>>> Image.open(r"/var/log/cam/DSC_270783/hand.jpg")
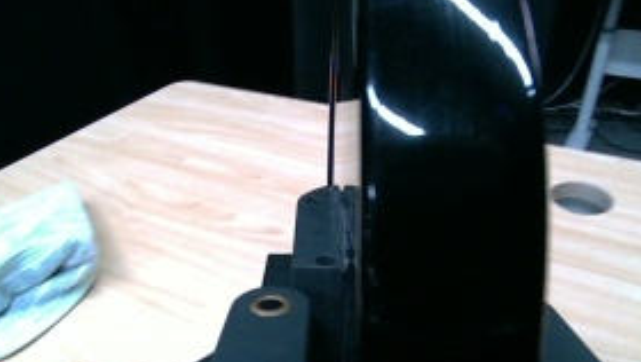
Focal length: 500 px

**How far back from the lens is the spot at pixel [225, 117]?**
610 mm

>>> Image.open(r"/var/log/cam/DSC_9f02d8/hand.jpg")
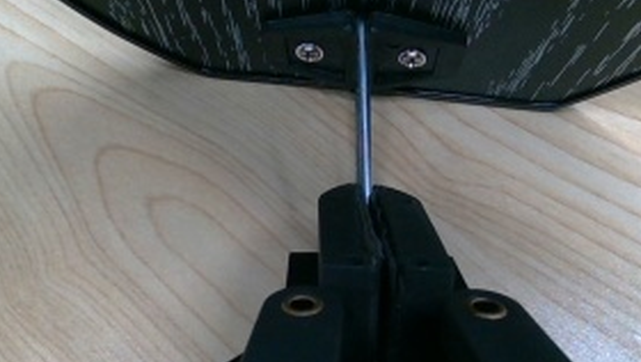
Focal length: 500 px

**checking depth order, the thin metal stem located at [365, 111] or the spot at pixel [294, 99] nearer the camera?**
the thin metal stem located at [365, 111]

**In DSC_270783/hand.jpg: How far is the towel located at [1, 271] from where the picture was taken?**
335 mm

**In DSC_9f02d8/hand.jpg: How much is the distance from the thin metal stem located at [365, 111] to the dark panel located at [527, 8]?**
39 mm

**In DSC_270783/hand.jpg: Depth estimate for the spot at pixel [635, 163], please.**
461 mm

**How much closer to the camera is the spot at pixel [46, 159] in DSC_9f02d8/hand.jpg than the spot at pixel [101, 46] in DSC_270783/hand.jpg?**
1133 mm

